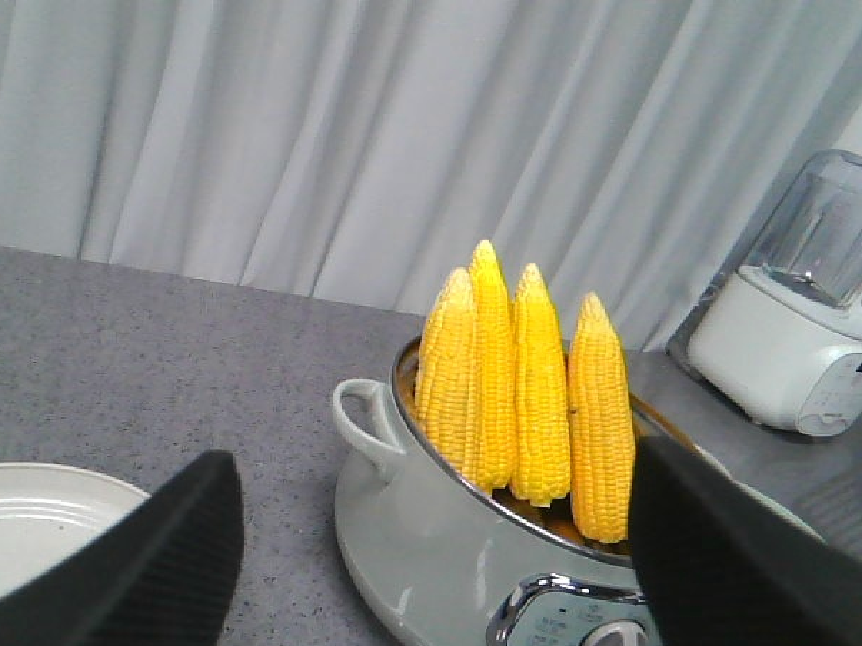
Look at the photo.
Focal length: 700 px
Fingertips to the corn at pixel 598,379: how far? 41.2 cm
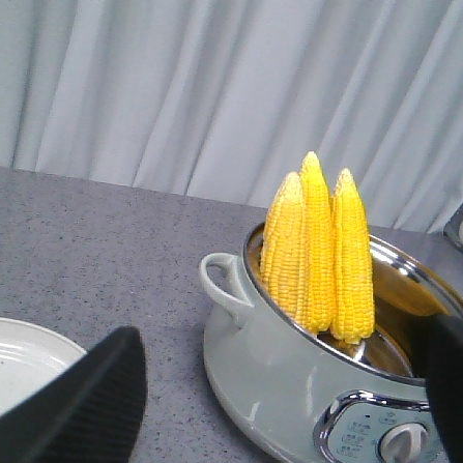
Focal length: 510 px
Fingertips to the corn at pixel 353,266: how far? 39.3 cm
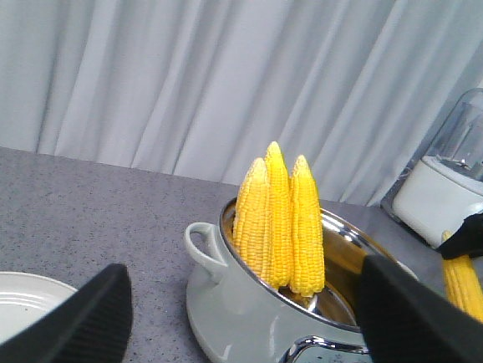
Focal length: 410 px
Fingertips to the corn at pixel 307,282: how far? 39.0 cm
